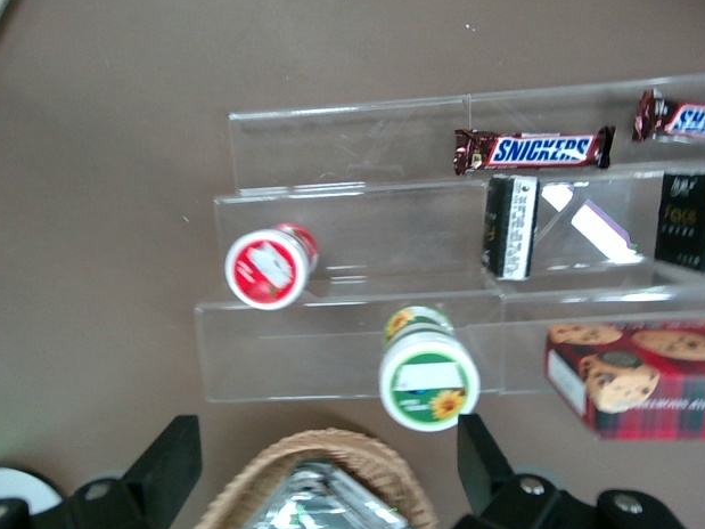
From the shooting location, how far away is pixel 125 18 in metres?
0.44

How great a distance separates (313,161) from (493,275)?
0.733 ft

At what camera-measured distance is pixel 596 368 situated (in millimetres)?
250

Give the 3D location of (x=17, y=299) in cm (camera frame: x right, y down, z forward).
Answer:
(-38.3, 4.0, 50.2)

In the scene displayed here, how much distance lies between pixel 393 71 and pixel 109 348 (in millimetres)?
438

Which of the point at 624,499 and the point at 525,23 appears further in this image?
the point at 525,23

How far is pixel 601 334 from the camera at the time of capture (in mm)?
293

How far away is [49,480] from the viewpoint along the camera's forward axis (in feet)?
1.77

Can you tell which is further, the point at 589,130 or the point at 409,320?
the point at 589,130

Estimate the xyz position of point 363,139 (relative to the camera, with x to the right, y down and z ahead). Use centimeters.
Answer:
(1.2, -12.7, 44.9)

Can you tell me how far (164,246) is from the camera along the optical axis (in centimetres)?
48.2

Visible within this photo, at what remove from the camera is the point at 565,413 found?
0.49 meters

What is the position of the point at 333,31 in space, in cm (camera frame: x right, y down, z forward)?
(-1.9, -23.0, 43.3)

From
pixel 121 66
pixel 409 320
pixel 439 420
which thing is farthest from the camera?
pixel 121 66

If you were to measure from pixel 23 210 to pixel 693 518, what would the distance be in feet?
2.74

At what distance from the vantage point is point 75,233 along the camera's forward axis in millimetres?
484

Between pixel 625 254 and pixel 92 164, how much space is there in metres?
0.57

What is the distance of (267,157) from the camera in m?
0.46

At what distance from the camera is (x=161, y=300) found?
0.49m

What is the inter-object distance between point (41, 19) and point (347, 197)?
0.36 metres

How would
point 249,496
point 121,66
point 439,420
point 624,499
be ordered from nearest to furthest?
1. point 624,499
2. point 439,420
3. point 121,66
4. point 249,496

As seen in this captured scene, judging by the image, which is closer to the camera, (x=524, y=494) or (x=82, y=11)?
(x=524, y=494)

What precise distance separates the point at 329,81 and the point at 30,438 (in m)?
0.55
